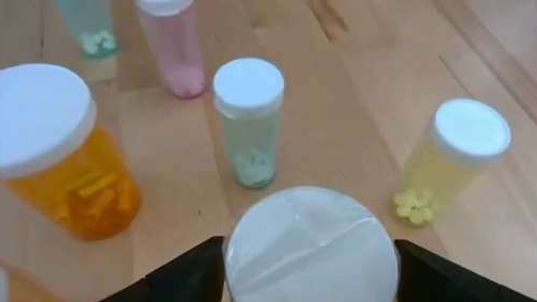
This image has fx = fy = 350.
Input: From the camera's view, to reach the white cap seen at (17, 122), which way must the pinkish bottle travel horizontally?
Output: Left
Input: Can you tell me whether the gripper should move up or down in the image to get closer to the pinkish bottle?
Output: Up
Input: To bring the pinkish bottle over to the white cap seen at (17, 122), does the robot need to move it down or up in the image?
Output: Down
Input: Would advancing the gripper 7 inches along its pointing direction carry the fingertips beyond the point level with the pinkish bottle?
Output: Yep
